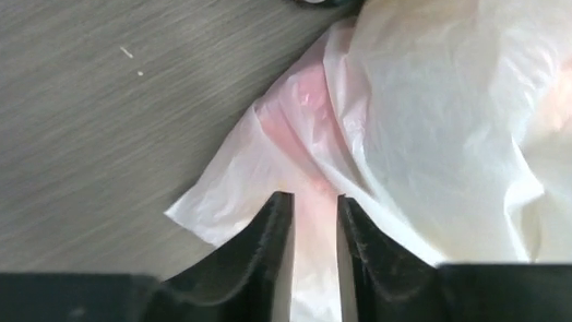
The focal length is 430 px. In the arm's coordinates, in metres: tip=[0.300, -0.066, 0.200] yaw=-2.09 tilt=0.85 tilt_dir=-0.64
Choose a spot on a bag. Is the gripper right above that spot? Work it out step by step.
Bag: at (464, 80)
Where the gripper would land: (289, 170)
Offset right in the image: about 0.080 m
Offset up in the image: about 0.048 m
Image right, in the arm's axes = (cos(yaw), sin(yaw)) = (cos(-2.09), sin(-2.09)) = (-0.496, -0.868)
Image up, in the arm's axes = (-sin(yaw), cos(yaw)) = (0.868, -0.496)
Move = offset right * image right + offset up * image up = 0.080 * (-0.496, -0.868) + 0.048 * (0.868, -0.496) = (0.002, -0.093) m
New position = tip + move = (0.300, -0.066) + (0.002, -0.093) = (0.302, -0.159) m
Distance to move = sqrt(0.002^2 + (-0.093)^2) = 0.093 m
Lined up (within 0.02 m)? 0.093 >= 0.02, so no
